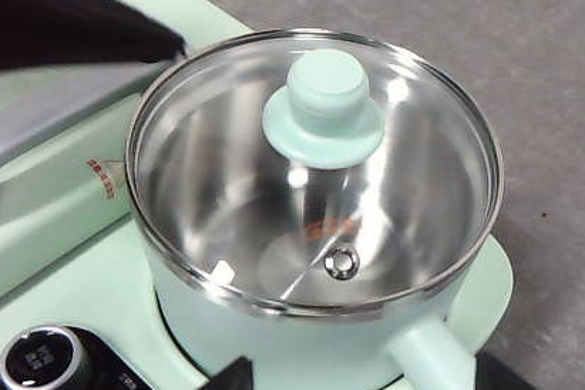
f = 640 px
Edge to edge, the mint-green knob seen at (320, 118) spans 4.3 centimeters.
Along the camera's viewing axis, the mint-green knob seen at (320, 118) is 24.2 centimeters out.
